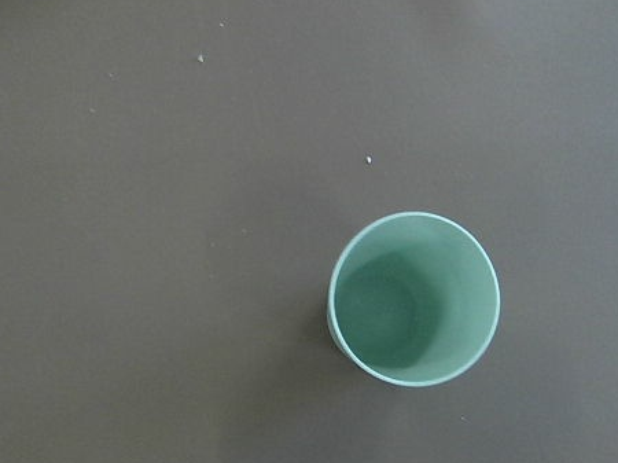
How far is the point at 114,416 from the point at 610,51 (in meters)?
0.37

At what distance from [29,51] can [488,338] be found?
0.29 metres

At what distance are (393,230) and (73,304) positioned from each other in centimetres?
17.1

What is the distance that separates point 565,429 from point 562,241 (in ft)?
0.36

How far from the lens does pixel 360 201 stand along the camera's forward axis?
36.7 cm

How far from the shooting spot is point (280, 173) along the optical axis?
0.37 m

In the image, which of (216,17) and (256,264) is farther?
(216,17)

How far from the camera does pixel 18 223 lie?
1.131 feet

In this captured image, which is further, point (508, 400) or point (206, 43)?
point (206, 43)

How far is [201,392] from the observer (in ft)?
1.09

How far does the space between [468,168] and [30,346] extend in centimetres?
26.0

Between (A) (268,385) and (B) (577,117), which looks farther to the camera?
(B) (577,117)

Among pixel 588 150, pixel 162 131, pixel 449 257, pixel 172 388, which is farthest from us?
pixel 588 150

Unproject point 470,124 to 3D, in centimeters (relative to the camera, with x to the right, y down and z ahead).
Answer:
(9.8, -6.5, 38.5)

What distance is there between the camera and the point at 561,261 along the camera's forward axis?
0.37 metres

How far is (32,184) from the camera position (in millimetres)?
350

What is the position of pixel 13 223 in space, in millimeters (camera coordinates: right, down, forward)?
(-155, -4, 344)

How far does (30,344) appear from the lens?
0.33m

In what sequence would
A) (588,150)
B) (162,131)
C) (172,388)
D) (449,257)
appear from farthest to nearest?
(588,150) → (162,131) → (172,388) → (449,257)

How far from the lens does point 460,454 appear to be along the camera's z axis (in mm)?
339

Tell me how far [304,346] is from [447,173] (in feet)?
0.43

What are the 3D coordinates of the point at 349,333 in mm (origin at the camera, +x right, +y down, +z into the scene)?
(22, 56, 348)

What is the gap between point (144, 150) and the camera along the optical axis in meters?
0.36
